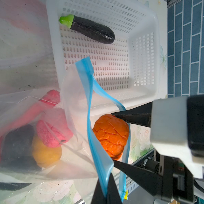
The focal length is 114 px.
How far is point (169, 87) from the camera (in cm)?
73.1
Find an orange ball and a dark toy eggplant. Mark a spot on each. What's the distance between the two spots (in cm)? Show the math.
Orange ball: pixel (110, 136), depth ≈ 14.4 cm
Dark toy eggplant: pixel (90, 29), depth ≈ 31.3 cm
Difference in the image plane ≈ 24.4 cm
Depth difference = 31.3 − 14.4 = 16.9 cm
Distance = √(difference in the image plane² + depth difference²) = √(24.4² + 16.9²) = 29.7 cm
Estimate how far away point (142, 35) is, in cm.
41.0
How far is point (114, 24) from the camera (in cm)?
36.4
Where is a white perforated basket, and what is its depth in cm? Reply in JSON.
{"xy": [143, 52], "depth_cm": 42.0}
